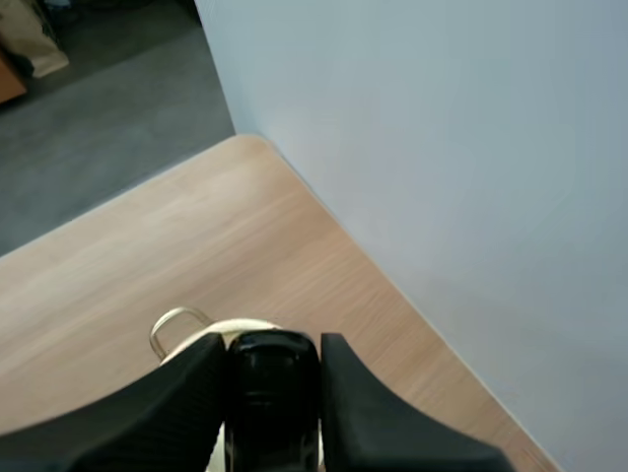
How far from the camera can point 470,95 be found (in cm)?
20.5

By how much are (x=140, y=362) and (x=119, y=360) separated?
0.084 feet

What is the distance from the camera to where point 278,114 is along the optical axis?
1.622ft

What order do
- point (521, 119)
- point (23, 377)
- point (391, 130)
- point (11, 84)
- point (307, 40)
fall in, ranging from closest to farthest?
point (521, 119), point (391, 130), point (307, 40), point (23, 377), point (11, 84)

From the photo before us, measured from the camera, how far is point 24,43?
1.675 metres

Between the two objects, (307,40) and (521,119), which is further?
(307,40)

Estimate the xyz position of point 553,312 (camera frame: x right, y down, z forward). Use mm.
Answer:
(152, 48, 245)

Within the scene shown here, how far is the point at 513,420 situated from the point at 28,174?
175.7cm

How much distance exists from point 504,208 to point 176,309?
37.5 cm

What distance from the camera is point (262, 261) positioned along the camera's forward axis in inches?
19.19

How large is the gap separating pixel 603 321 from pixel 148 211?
514mm

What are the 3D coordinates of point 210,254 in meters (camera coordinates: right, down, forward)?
(-0.131, 0.023, 0.499)

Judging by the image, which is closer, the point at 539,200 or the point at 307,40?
the point at 539,200

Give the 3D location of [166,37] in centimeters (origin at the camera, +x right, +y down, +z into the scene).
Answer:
(-70.6, -95.5, 189.1)

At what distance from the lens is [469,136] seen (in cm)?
22.3

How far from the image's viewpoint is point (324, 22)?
28.9 cm

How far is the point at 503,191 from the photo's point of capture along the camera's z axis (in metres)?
0.224

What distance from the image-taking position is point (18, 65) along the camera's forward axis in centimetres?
171.5

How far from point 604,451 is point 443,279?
0.552 feet

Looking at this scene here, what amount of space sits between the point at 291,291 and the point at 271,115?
23.2 centimetres

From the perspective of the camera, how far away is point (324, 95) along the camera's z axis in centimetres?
36.2

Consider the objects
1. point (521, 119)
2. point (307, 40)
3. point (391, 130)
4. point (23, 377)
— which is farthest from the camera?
point (23, 377)

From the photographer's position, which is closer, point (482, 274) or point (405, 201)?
point (482, 274)
